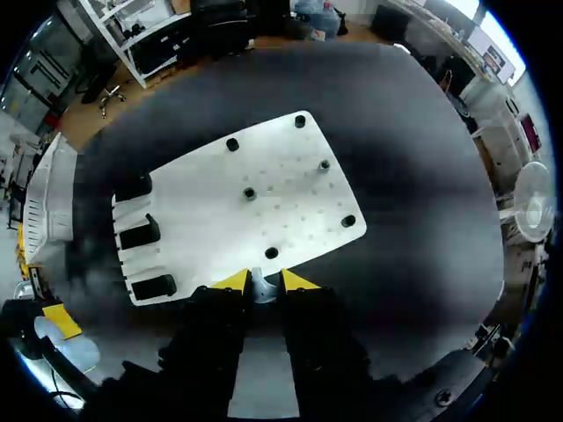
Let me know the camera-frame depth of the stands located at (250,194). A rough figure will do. approximately 180 millimetres
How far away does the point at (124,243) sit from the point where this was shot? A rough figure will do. approximately 161 millimetres
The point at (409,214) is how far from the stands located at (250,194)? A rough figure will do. approximately 187 millimetres
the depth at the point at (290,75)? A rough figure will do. approximately 229 millimetres
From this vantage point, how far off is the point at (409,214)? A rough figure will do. approximately 178 millimetres
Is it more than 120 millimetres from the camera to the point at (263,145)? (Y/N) Y
